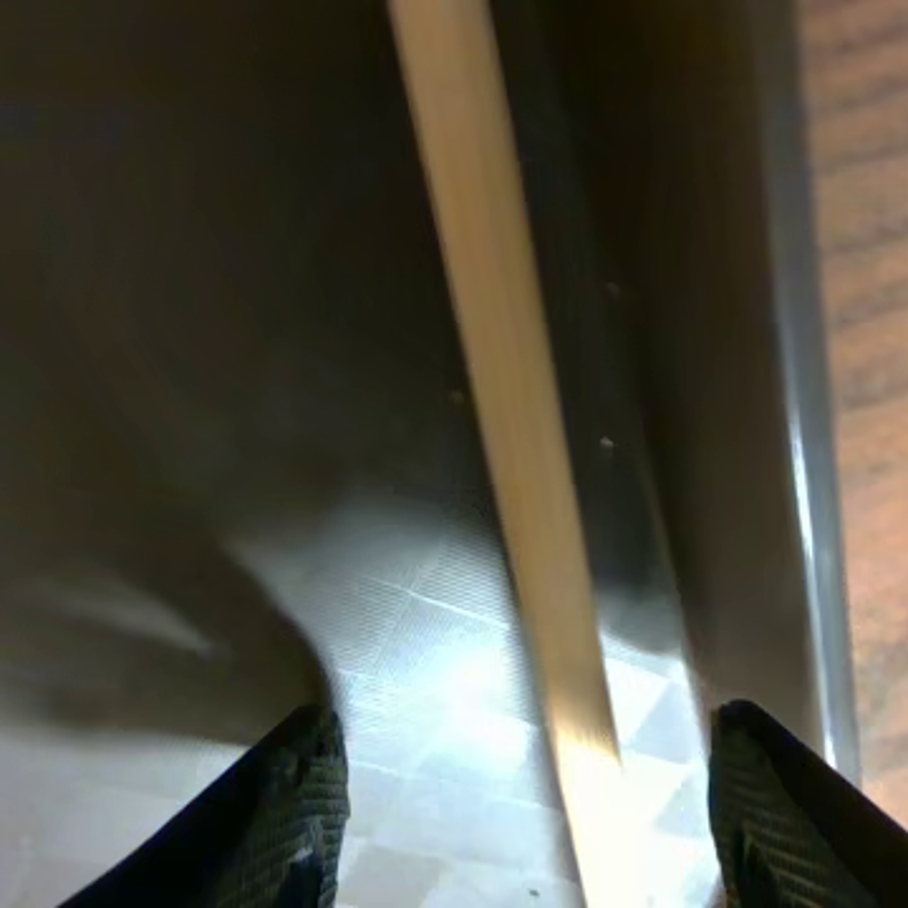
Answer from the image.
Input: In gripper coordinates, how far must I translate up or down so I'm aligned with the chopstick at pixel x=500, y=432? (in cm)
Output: up 4 cm
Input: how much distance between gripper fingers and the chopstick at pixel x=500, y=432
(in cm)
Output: 4 cm
